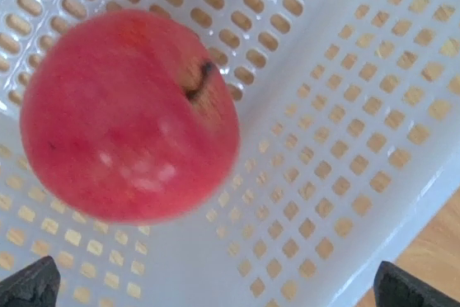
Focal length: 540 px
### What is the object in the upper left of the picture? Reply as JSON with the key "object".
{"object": "apple"}

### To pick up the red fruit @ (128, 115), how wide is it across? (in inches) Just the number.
3.1

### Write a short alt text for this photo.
A red apple in a white plastic basket with holes, with the dark tips of a gripper at the lower corners.

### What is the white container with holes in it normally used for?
It is normally used for holding or storing things while letting air or water pass through.

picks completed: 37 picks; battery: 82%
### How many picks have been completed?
37 picks have been completed.

